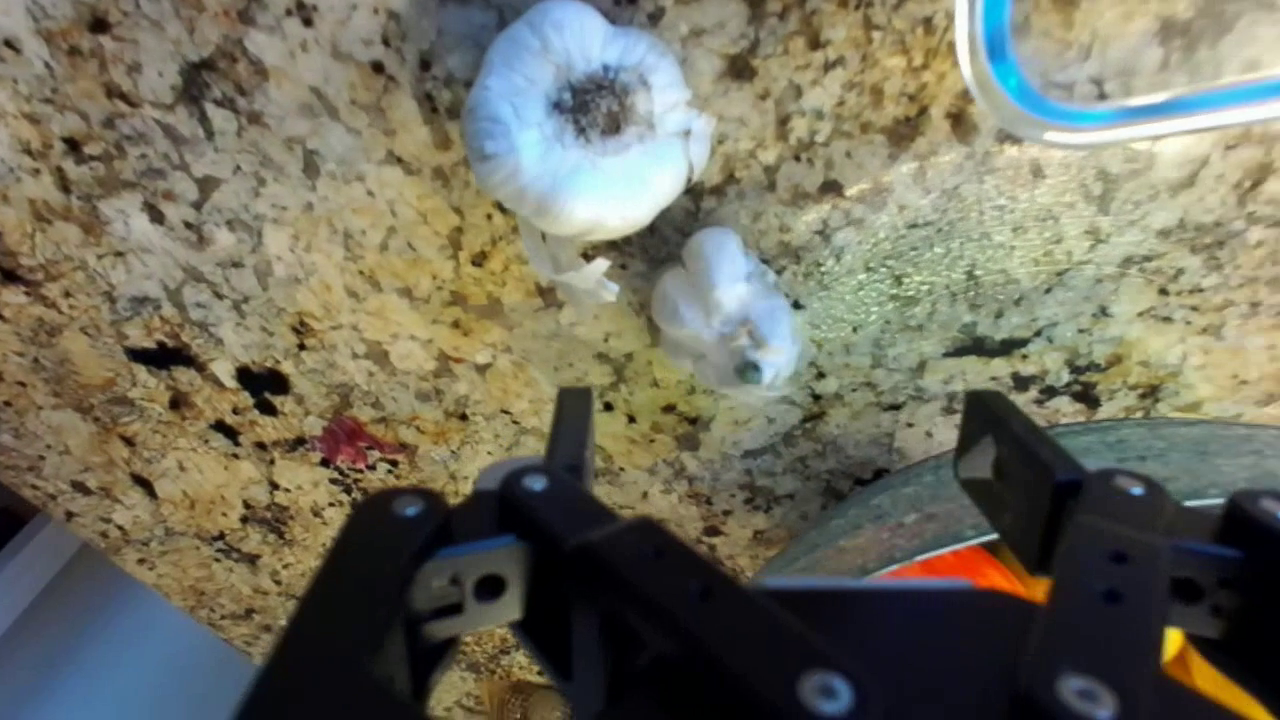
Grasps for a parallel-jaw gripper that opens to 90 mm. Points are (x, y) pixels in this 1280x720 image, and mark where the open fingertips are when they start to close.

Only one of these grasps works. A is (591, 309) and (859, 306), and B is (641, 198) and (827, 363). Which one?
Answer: A

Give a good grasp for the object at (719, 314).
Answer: [[620, 302], [824, 317]]

